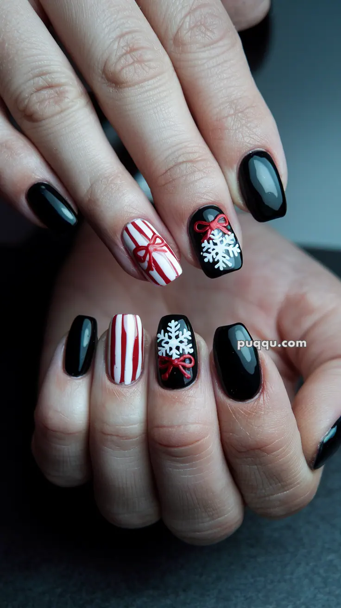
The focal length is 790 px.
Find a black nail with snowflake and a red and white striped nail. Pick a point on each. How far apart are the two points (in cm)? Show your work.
Black nail with snowflake: at (175, 352), depth ≈ 16.3 cm
Red and white striped nail: at (125, 348), depth ≈ 16.8 cm
Difference across the image ≈ 1.1 cm
Depth difference = 16.8 - 16.3 = 0.5 cm
Total distance = √(difference across the image² + depth difference²) = √(1.1² + 0.5²) = 1.2 cm
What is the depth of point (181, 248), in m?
0.167
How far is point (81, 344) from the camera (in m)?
0.171
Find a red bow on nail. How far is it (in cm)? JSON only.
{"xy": [149, 251], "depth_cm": 16.6}
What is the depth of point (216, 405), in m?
0.164
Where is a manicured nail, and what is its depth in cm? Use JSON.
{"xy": [236, 362], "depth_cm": 16.1}
